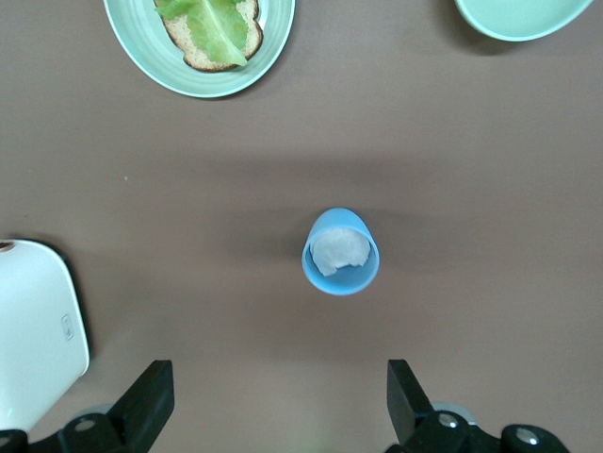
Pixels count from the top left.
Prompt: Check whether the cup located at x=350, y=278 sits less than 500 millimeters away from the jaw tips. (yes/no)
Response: yes

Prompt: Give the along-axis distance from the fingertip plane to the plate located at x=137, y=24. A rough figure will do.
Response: The plate located at x=137, y=24: 0.25 meters.

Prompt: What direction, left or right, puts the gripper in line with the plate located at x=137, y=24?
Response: Looks like left.

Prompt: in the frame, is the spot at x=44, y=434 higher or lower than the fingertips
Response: The spot at x=44, y=434 is lower in the frame.

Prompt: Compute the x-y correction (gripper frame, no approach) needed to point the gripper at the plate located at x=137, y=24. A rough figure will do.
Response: You'd move 0.17 meters to the left and 0.27 meters up.

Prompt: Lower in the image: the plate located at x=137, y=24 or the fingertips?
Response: The fingertips are lower in the image.

